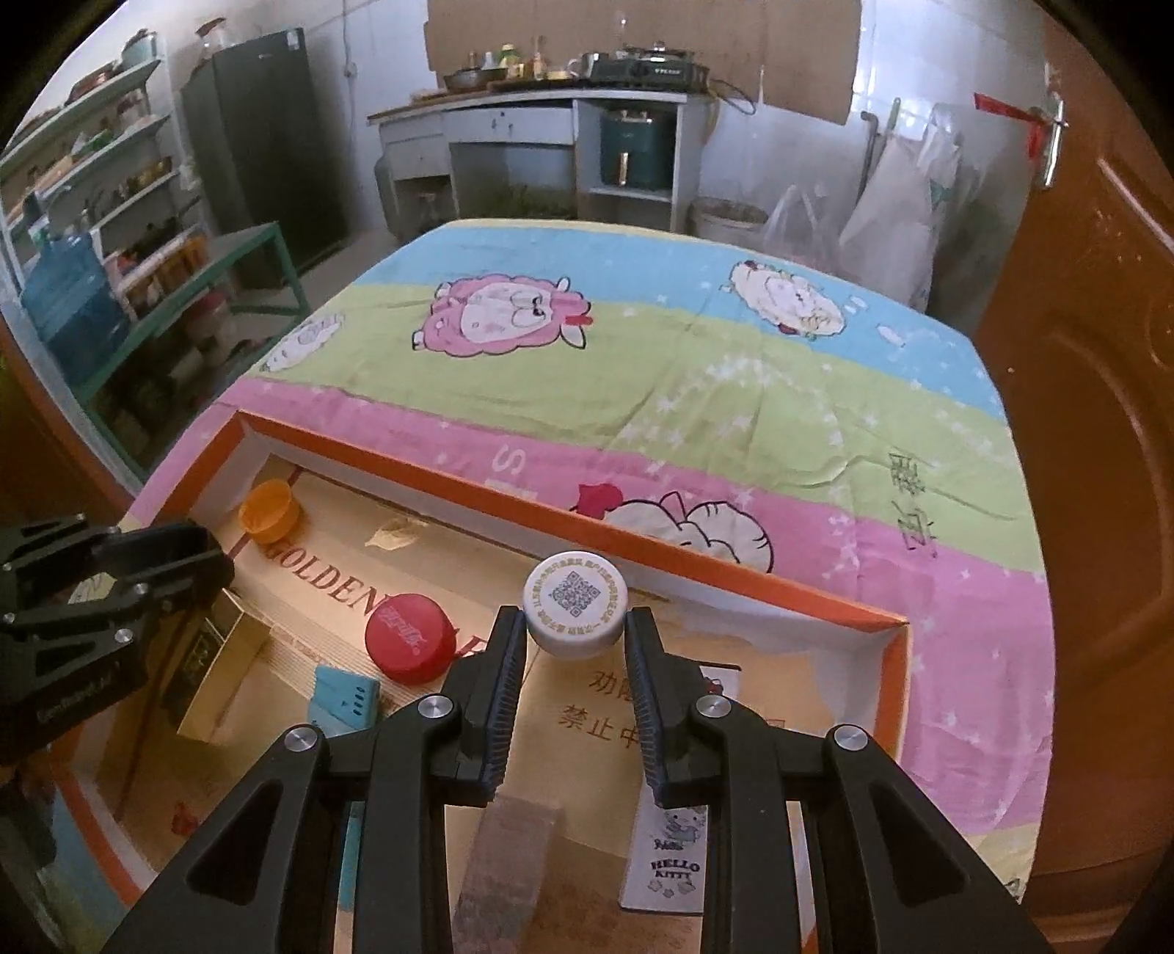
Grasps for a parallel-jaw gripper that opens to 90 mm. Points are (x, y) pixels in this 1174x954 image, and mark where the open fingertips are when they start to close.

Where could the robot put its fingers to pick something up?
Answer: [[237, 518], [309, 519]]

